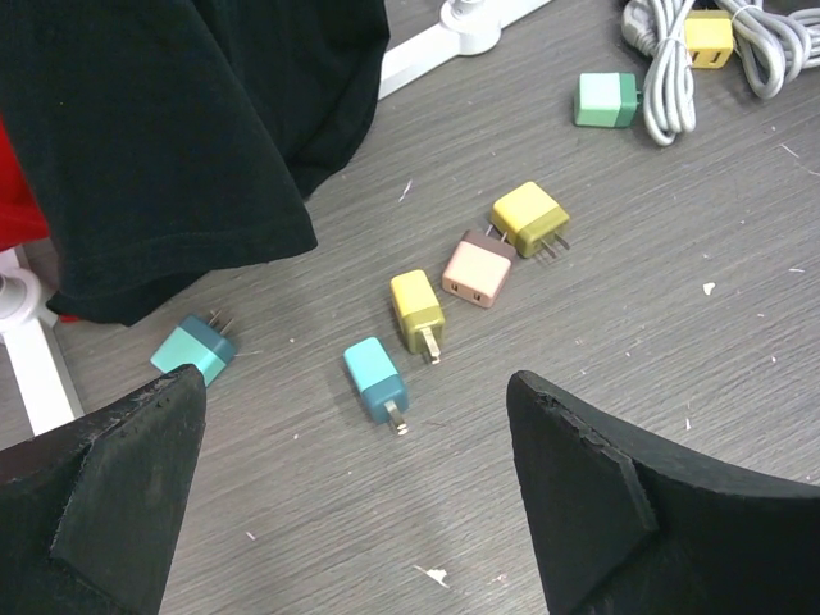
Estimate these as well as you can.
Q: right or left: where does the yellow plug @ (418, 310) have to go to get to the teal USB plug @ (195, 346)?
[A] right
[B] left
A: B
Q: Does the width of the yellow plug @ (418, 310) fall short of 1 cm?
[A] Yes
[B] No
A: B
